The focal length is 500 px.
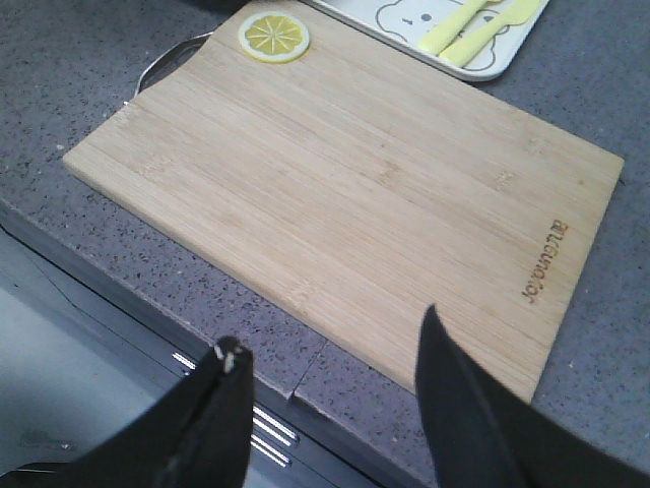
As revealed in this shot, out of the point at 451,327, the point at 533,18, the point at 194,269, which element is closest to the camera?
the point at 451,327

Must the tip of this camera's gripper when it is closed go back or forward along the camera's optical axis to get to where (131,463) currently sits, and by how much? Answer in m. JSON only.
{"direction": "back", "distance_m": 0.049}

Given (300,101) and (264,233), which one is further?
(300,101)

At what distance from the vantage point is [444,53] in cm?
43.1

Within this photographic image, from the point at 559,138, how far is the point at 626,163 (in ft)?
0.219

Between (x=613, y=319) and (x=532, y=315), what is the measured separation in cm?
6.7

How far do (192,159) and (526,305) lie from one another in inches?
9.39

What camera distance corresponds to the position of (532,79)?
442 mm

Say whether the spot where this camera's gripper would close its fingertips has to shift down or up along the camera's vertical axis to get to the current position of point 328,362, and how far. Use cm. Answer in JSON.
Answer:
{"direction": "down", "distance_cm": 4.6}

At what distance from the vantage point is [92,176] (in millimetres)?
333

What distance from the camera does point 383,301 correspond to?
0.305 meters

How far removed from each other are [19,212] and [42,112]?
0.288 feet

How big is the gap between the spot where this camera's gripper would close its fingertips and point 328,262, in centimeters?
19.9

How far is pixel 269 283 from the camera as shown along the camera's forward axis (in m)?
0.306

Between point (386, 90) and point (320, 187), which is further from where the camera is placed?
point (386, 90)

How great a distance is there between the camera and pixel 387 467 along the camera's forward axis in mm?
284

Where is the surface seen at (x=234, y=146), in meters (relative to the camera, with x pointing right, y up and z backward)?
(-0.062, 0.060, -0.353)

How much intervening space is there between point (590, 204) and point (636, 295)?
0.068m

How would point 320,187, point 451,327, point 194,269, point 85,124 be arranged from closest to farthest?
point 451,327, point 194,269, point 320,187, point 85,124

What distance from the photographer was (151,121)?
35.8 cm

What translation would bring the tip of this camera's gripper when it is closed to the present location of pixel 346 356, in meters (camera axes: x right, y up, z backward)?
(0.012, -0.043, -0.186)

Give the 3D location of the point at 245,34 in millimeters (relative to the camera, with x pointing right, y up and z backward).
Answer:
(-62, 160, -406)

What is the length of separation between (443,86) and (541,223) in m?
0.135

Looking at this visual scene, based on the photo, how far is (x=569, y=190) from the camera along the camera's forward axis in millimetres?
361

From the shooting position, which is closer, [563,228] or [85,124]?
[563,228]

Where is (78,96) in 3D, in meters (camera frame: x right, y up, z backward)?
(-0.185, 0.103, -0.384)

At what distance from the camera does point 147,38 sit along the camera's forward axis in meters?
0.421
